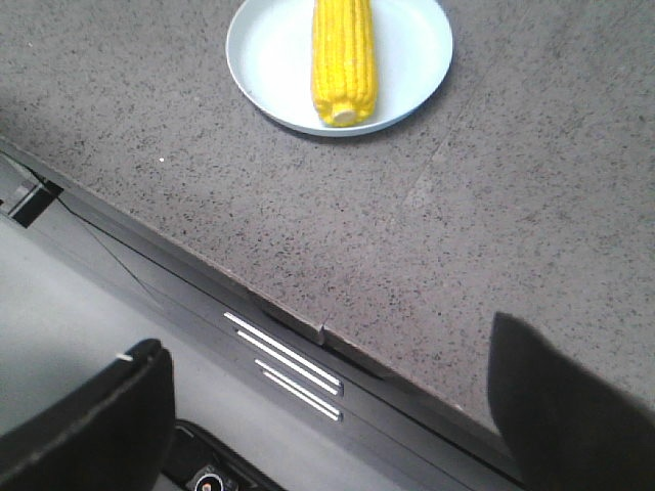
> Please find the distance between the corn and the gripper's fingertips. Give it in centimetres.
28.6cm
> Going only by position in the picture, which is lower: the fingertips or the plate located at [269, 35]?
the fingertips
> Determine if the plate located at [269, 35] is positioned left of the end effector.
yes
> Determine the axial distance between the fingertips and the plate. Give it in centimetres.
37.7cm
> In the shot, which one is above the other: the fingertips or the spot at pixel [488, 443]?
the fingertips
